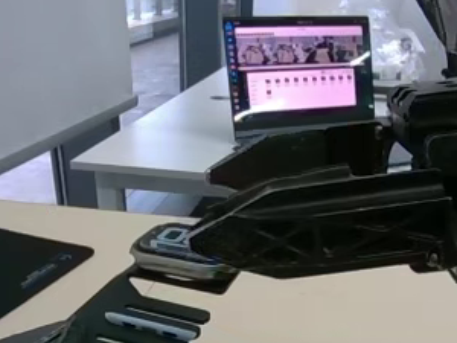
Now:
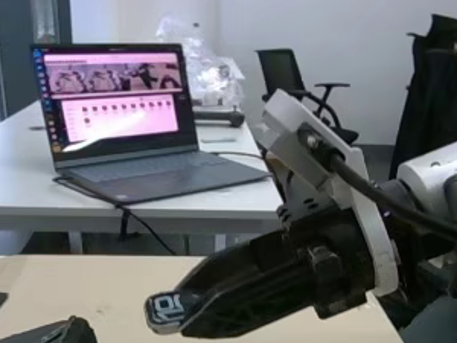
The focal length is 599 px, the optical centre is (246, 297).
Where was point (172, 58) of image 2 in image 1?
[358, 31]
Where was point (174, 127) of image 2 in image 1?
[352, 101]
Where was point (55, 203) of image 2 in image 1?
hidden
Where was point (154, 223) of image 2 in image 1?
hidden
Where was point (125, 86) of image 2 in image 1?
[308, 58]
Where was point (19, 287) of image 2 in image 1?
hidden
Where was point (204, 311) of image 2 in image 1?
moved
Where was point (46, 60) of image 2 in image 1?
[236, 32]
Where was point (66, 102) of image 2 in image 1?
[251, 74]
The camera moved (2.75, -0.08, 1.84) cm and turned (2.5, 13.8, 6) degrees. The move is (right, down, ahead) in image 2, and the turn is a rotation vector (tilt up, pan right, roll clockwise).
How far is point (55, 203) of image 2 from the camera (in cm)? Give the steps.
Match in image 1: hidden, so can't triangulate
Depth ≈ 96.4 cm
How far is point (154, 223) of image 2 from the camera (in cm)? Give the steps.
Match in image 1: hidden, so can't triangulate
Depth ≈ 97.0 cm
